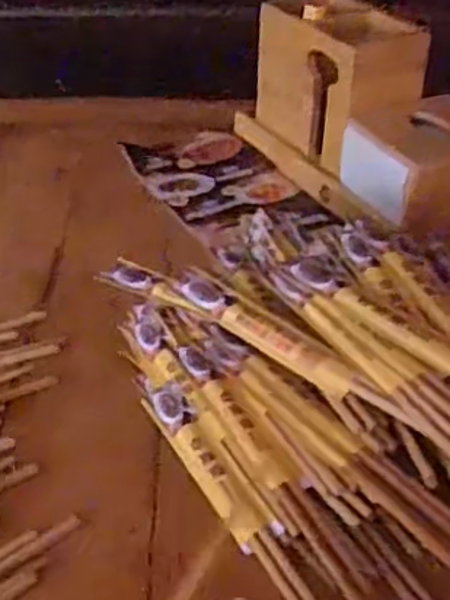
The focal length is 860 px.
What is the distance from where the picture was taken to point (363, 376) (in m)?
0.597

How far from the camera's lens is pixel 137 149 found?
1069 mm

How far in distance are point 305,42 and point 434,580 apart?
61.6 cm

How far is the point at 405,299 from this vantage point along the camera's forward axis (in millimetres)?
628

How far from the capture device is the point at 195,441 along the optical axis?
61.0 centimetres

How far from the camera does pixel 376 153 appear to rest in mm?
866

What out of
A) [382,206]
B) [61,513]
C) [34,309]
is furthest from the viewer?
[382,206]

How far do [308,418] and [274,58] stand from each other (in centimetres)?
52.4

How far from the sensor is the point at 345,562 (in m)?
0.530

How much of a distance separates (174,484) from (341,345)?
0.151 meters

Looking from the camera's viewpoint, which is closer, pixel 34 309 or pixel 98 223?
pixel 34 309

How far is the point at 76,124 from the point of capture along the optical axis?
114.2 cm

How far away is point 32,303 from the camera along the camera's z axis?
776 mm

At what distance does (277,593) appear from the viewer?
517mm

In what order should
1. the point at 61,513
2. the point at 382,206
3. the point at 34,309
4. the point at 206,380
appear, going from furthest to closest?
1. the point at 382,206
2. the point at 34,309
3. the point at 206,380
4. the point at 61,513

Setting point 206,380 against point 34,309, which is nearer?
point 206,380

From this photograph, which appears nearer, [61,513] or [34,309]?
[61,513]

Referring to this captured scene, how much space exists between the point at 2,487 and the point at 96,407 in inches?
3.98

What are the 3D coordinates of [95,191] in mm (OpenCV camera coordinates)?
(-142, -119, 950)

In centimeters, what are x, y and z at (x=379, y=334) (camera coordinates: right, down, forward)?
(10.5, 2.4, 60.5)

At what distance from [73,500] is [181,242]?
1.166 feet

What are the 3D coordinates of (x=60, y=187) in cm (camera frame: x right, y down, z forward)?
(-18.3, -12.6, 95.9)

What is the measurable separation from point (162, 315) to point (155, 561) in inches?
9.38
